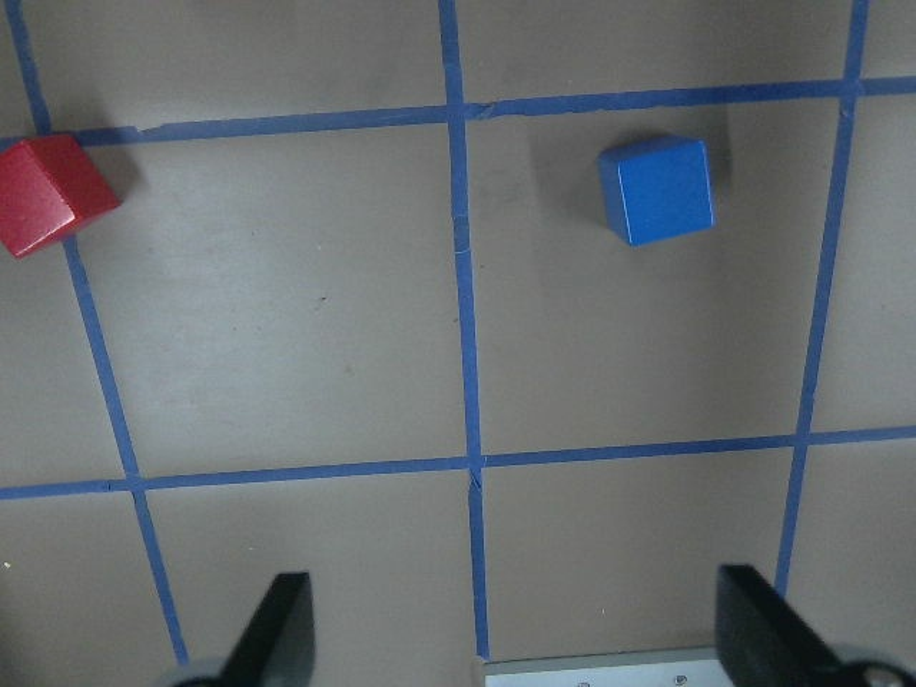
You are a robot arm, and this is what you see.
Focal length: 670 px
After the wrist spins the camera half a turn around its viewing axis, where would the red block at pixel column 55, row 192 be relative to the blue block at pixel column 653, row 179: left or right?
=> right
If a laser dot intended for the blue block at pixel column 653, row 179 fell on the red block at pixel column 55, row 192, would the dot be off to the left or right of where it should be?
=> left
